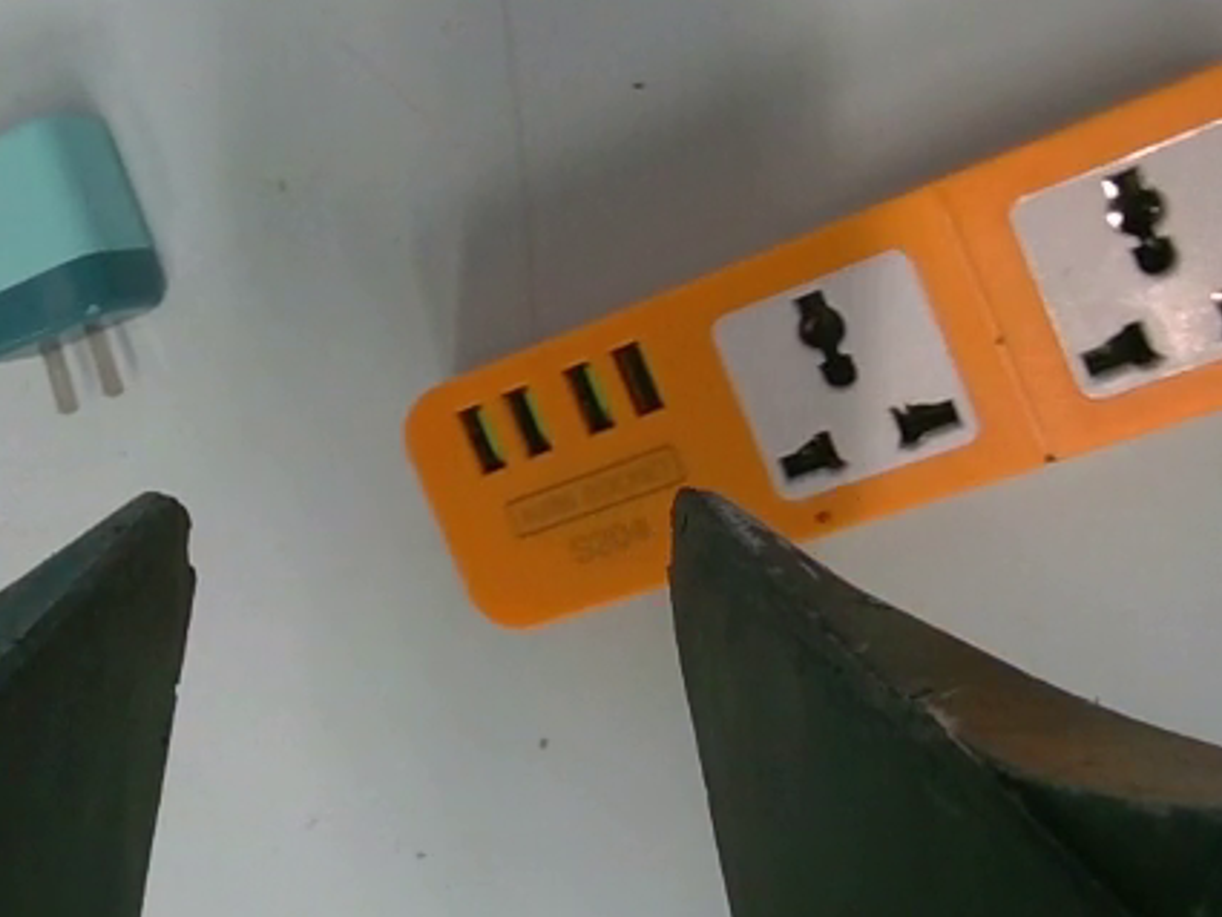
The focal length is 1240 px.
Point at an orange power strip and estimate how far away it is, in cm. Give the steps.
Location: (1154, 268)
Endpoints: (860, 217), (968, 486)
Apparent size = sqrt((968 - 860)^2 + (486 - 217)^2) = 290 px
Physical size: about 4.7 cm
Depth = focal length * physical size / apparent size = 1240 * 4.7 / 290 = 20.1 cm
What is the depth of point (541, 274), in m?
0.251
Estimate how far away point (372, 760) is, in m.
0.282
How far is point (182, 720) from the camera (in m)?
0.299
